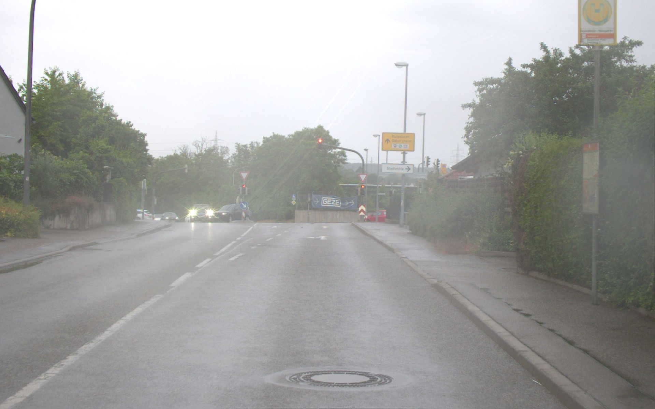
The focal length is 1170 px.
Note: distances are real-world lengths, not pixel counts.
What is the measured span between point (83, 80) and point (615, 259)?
6670cm

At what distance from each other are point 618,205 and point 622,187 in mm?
847

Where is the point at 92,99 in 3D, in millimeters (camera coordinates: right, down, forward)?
(-15185, -6533, 76230)

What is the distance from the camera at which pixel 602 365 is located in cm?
923

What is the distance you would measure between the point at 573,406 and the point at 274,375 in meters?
2.53

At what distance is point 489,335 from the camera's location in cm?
1203

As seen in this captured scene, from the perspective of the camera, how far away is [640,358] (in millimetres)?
9680

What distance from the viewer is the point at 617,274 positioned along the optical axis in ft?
45.7

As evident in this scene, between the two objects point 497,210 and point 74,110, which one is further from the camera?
point 74,110

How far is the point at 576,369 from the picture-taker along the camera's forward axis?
29.9 feet

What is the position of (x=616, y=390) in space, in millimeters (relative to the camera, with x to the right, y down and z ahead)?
(2025, 1312, 8120)

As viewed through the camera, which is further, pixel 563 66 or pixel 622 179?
pixel 563 66

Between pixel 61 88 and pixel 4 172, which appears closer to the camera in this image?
pixel 4 172

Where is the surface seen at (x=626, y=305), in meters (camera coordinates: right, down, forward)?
(3.42, 1.19, 13.27)

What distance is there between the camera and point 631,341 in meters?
10.7

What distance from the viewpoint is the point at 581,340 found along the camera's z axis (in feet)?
34.7

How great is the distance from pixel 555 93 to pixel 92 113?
136 ft

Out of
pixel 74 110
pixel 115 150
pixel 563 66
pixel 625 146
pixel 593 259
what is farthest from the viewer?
pixel 74 110

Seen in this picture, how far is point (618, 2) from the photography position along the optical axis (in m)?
13.6

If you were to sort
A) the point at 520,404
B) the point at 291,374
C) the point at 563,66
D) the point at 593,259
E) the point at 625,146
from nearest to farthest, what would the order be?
1. the point at 520,404
2. the point at 291,374
3. the point at 625,146
4. the point at 593,259
5. the point at 563,66

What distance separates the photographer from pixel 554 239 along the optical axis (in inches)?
678

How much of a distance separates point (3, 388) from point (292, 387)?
2.18 m

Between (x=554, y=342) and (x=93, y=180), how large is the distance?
33.0 metres
